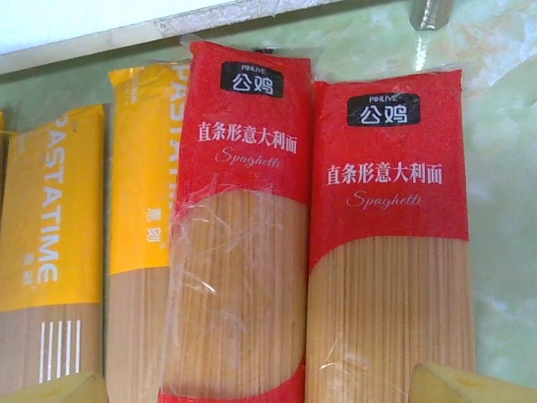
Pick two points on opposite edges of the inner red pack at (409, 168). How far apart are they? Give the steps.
Physical size ≈ 8.2 cm
Edges: (313, 173), (464, 166)
Size in the image = sqrt((464 - 313)^2 + (173 - 166)^2) = 151 px
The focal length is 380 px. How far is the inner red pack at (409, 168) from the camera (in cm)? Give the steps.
Distance = focal length * physical size / size in the image = 380 * 8.2 / 151 = 20.6 cm
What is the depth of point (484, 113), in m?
0.235
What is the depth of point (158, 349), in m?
0.222
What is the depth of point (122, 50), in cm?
31.7
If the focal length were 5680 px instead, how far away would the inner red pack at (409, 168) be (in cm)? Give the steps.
Distance = focal length * physical size / size in the image = 5680 * 8.2 / 151 = 308.5 cm
